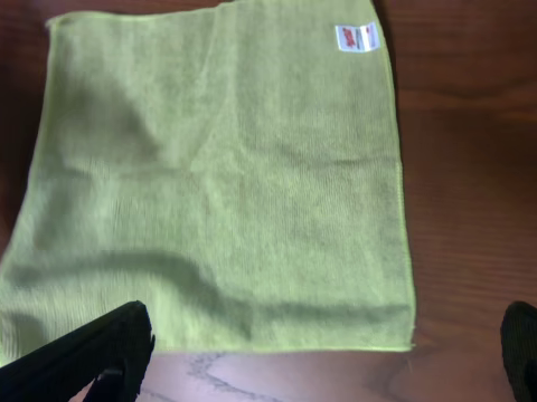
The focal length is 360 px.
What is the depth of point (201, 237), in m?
0.300
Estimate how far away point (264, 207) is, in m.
0.297
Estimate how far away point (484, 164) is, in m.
0.281
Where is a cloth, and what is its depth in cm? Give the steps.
Location: (214, 206)
Edges: (28, 186), (400, 172)
Span in the image = √((400 − 28)² + (186 − 172)²) = 372 px
Real span ≈ 33.1 cm
Depth = focal length × real span ÷ span in the image = 360 × 33.1 ÷ 372 = 32.0 cm
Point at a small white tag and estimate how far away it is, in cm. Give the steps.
Location: (358, 38)
Edges: (338, 40), (379, 36)
Span in the image = √((379 − 338)² + (40 − 36)²) = 41 px
Real span ≈ 3.5 cm
Depth = focal length × real span ÷ span in the image = 360 × 3.5 ÷ 41 = 30.7 cm
